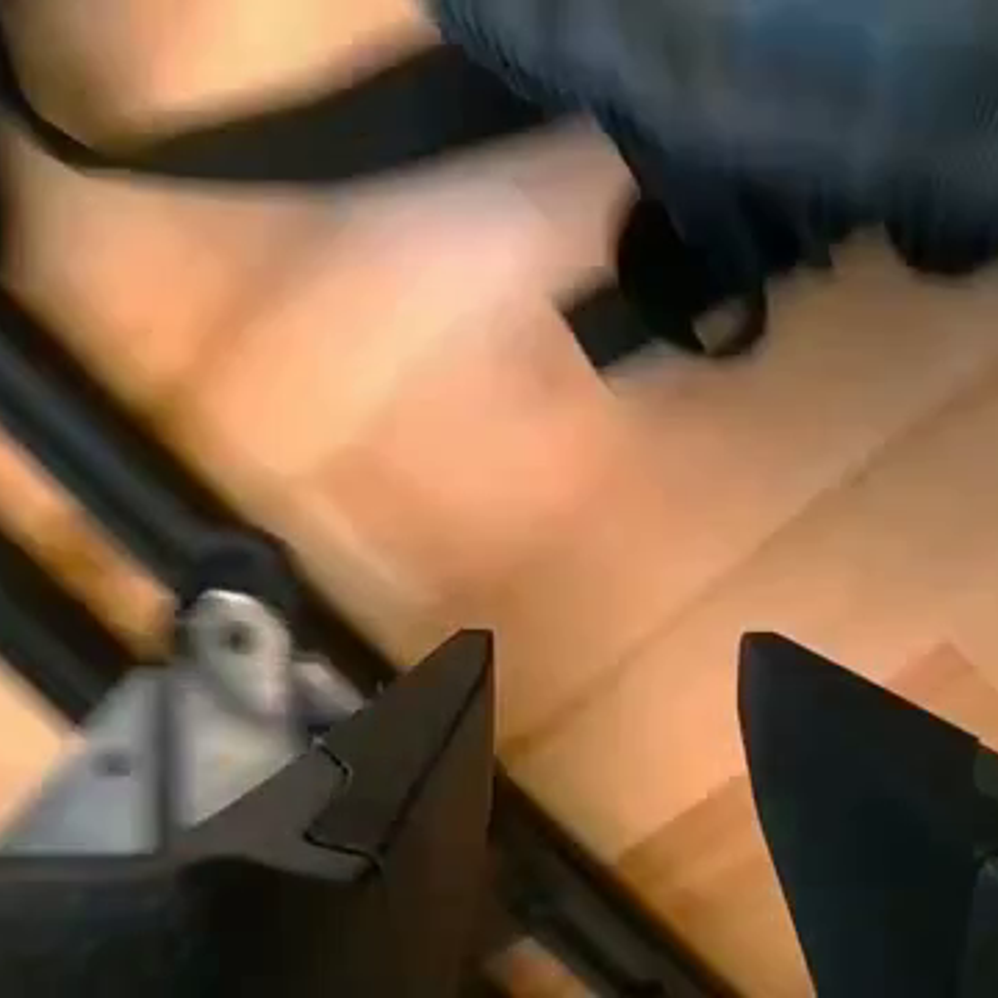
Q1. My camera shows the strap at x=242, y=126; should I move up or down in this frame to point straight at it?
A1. up

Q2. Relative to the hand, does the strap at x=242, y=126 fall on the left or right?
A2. left

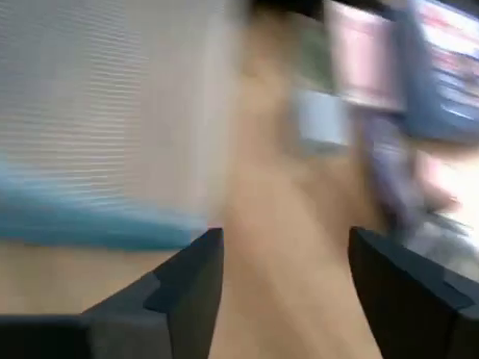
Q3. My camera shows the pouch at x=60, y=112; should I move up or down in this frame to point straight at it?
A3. up

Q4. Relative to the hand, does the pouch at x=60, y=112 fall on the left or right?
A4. left

